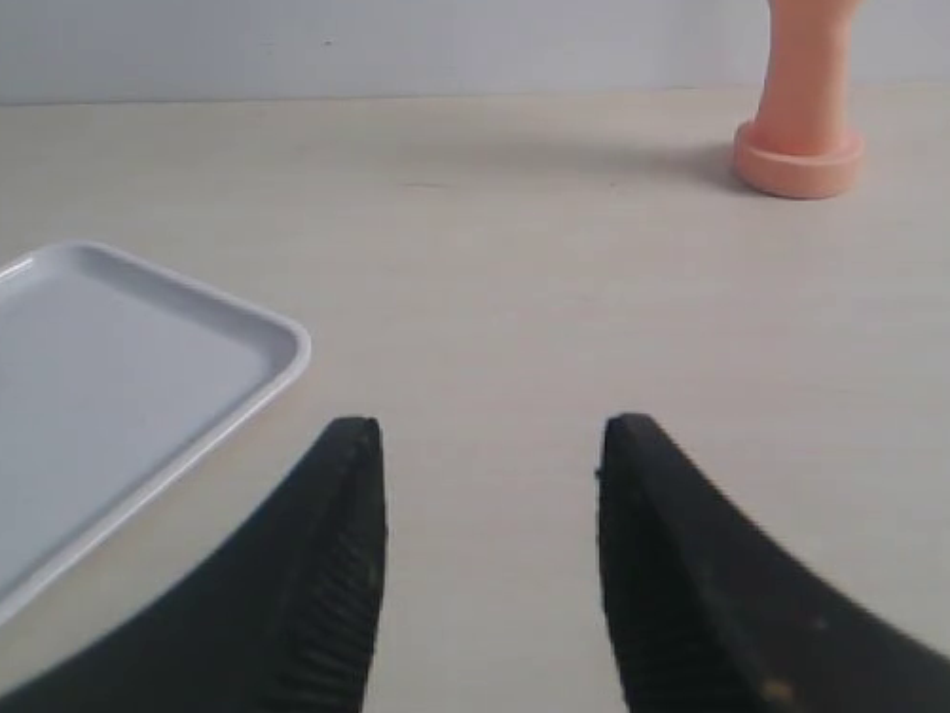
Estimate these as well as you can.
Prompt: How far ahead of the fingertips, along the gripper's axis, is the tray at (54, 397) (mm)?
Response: Estimated 262 mm.

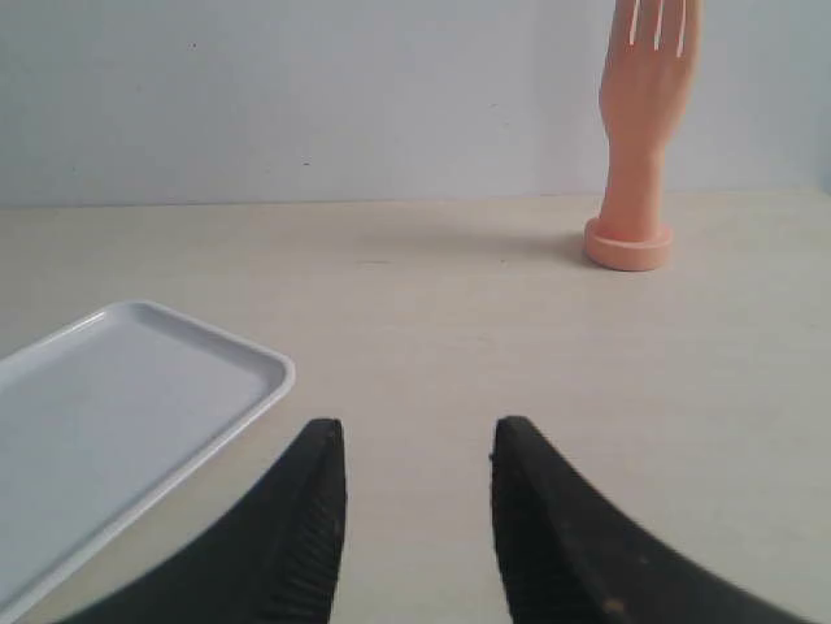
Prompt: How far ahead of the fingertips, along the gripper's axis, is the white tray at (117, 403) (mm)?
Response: Estimated 265 mm.

